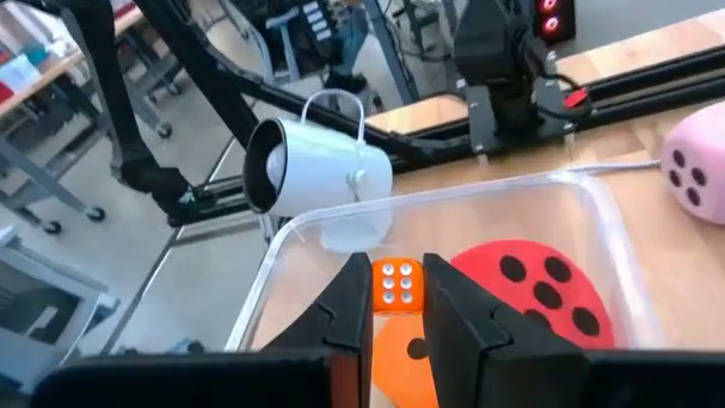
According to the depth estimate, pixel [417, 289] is 10.1 centimetres from the camera.
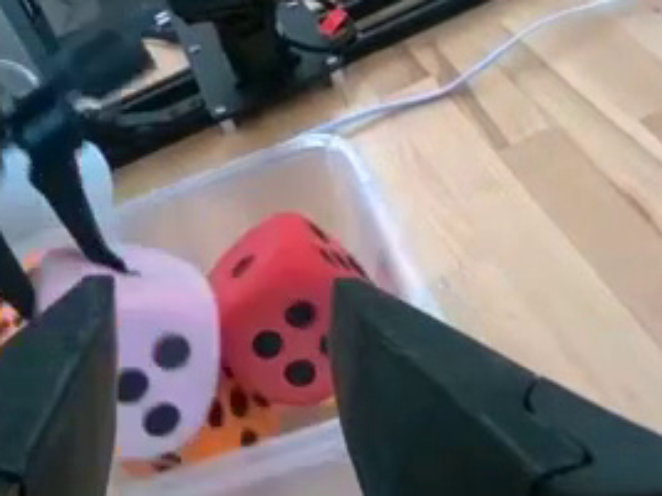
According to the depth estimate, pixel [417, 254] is 59.8 centimetres from the camera.
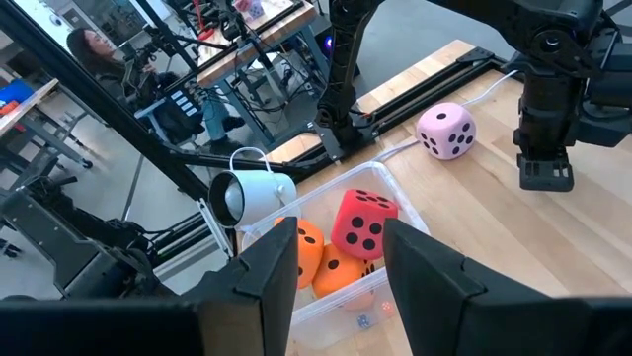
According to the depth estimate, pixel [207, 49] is 199.3 centimetres from the camera.
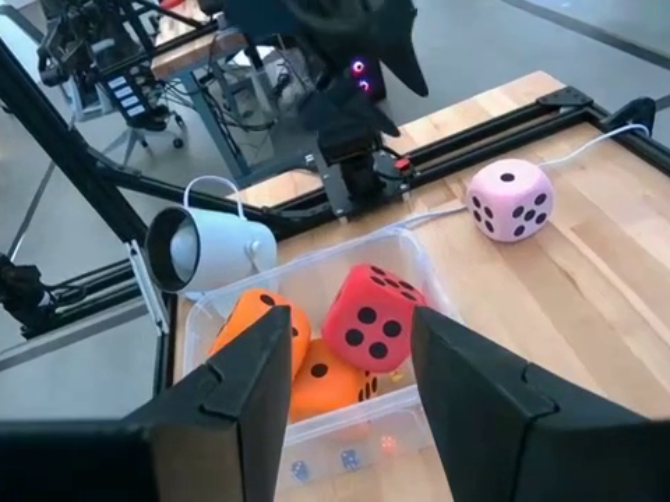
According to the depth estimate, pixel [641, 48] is 227.3 centimetres from the camera.
